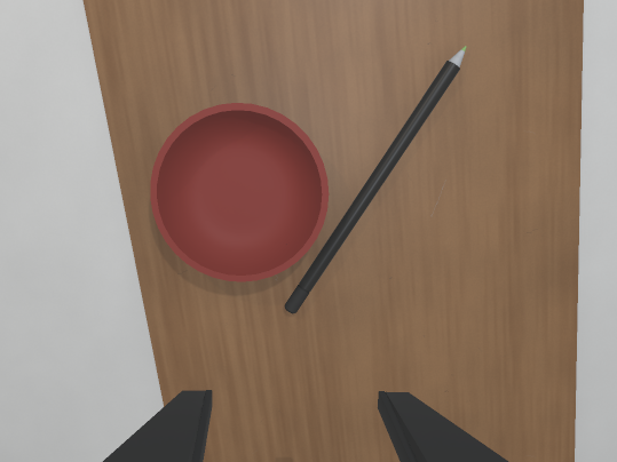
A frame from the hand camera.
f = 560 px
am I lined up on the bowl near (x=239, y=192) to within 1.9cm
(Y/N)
N
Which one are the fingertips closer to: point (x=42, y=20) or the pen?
pen
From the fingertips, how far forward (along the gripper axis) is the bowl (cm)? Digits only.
13.5
